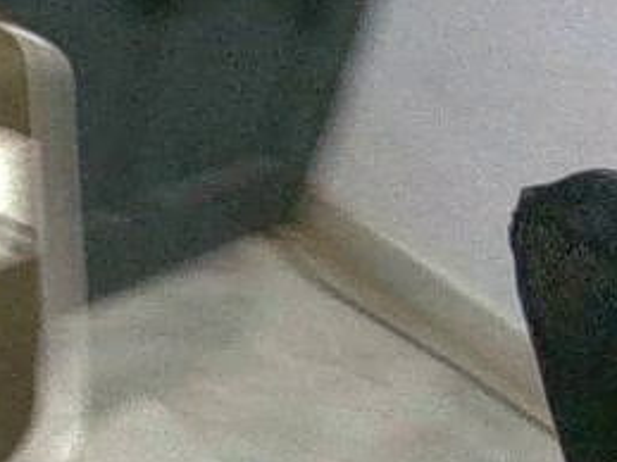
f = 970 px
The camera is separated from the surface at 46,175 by fifteen inches.
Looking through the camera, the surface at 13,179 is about fifteen inches away.
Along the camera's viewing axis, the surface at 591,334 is four inches out.
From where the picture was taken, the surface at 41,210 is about fifteen inches away.
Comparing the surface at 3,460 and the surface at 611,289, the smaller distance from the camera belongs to the surface at 611,289.
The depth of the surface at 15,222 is fifteen inches.
